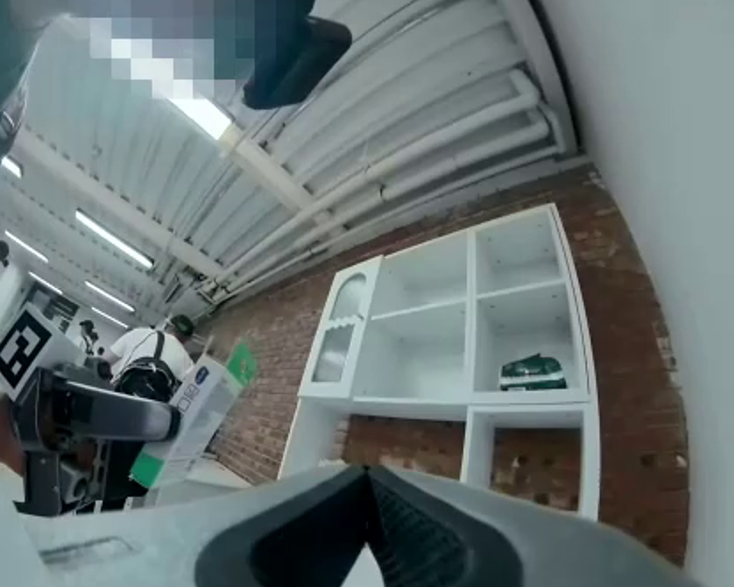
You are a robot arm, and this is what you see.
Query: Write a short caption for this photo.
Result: White shelving unit against a brick wall
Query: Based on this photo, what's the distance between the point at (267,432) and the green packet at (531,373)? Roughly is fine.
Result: 1.7 m
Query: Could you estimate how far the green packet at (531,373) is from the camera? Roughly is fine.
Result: 0.6 m
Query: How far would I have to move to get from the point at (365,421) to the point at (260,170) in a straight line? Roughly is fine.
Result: 2.0 m
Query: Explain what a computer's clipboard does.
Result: It temporarily holds copied or cut data so that it can be pasted elsewhere.
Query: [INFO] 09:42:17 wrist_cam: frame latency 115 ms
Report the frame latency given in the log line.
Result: 115 ms
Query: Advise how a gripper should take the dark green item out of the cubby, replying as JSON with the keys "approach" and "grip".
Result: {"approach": "come in straight from the open front, clear of the cubby's sides", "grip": "close gently so the packaging isn't crushed"}
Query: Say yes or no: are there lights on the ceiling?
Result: Yes, there are.
